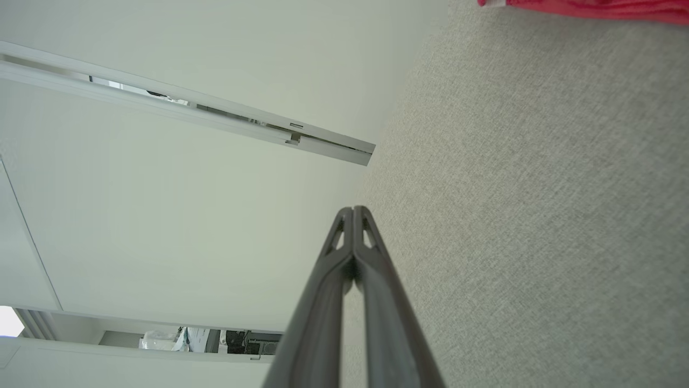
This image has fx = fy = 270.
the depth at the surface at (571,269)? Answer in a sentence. The depth of the surface at (571,269) is 12.9 cm.
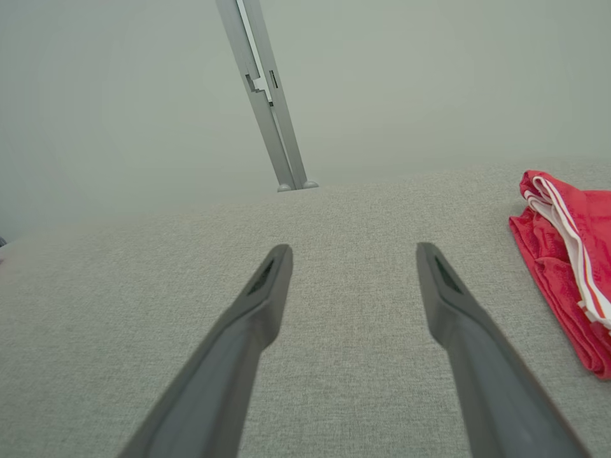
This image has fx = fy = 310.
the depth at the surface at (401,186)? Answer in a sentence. The depth of the surface at (401,186) is 41.3 cm.
